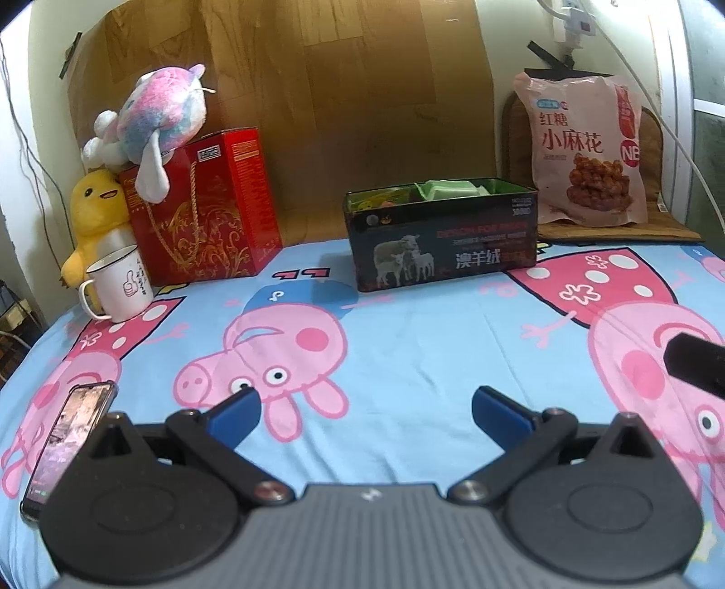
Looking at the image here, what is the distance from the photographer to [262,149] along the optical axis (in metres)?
0.450

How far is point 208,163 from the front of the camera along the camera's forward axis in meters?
0.349

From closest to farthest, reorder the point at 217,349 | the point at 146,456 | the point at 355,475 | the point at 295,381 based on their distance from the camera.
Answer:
the point at 146,456 → the point at 355,475 → the point at 295,381 → the point at 217,349

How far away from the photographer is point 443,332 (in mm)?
264

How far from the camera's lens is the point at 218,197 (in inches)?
14.64

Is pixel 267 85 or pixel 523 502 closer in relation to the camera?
pixel 523 502

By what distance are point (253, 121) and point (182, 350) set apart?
350mm

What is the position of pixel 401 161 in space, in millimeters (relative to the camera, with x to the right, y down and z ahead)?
(46, -223, 466)

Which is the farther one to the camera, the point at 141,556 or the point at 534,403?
the point at 534,403

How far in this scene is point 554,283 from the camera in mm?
298

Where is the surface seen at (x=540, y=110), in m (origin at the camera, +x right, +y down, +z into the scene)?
(0.239, -0.283, 0.369)

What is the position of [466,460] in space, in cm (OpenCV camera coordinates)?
(5.2, 8.1, 16.7)

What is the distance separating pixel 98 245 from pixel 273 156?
302mm

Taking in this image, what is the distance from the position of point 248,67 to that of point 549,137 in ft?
1.469

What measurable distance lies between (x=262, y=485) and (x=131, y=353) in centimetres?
33.4

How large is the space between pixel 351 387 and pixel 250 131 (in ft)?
1.207

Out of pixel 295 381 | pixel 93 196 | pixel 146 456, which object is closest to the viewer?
pixel 146 456

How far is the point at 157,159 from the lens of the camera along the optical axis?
12.61 inches

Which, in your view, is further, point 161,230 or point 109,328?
point 161,230

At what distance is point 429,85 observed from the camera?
393 mm

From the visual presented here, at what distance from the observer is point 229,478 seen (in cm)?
6.1

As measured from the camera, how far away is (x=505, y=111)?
422 millimetres

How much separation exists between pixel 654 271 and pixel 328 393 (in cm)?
37.6
